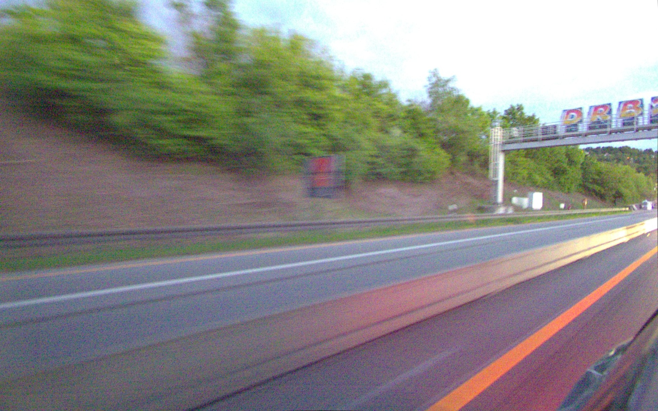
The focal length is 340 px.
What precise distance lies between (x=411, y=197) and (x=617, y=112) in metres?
15.9

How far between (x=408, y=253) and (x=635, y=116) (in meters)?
26.4

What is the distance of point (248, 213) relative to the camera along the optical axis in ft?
52.0

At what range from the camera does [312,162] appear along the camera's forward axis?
17.3 meters

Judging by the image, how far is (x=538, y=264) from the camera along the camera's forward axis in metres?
6.87

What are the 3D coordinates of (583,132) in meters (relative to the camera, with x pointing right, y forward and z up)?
(20.20, 26.54, 5.21)

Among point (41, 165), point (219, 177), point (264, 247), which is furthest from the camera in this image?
point (219, 177)

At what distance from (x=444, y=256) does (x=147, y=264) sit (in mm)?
7588

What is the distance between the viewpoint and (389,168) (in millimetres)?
25979

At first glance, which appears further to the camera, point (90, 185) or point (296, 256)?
point (90, 185)

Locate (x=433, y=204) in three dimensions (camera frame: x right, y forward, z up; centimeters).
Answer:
(864, 2705, -25)

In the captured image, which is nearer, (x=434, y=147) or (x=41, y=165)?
(x=41, y=165)

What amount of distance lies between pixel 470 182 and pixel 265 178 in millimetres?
26096

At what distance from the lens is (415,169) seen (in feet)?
95.5

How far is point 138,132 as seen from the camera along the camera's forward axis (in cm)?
1580

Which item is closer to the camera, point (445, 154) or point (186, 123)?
point (186, 123)

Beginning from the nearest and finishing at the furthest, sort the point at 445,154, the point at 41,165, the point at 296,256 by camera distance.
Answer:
the point at 296,256 → the point at 41,165 → the point at 445,154

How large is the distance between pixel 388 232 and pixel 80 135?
583 inches

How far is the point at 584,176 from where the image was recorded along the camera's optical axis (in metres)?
59.6

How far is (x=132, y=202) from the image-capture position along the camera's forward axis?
13439 mm

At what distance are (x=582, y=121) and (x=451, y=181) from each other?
11.5 m

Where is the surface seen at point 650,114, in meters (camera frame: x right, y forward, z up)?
(23.28, 24.26, 5.95)

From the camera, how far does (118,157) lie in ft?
51.6
